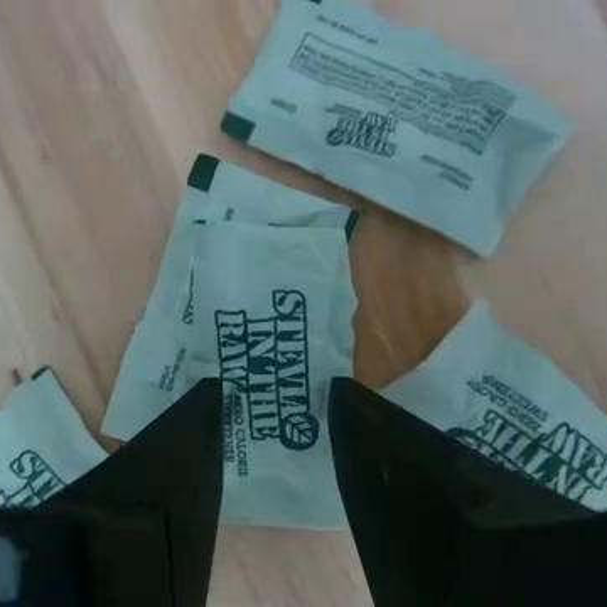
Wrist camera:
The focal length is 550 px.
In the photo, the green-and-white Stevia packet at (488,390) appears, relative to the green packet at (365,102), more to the right.
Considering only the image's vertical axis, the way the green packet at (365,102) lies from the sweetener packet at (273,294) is up.
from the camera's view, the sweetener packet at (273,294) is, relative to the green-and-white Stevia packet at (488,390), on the left.
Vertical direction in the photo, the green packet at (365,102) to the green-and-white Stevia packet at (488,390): down.
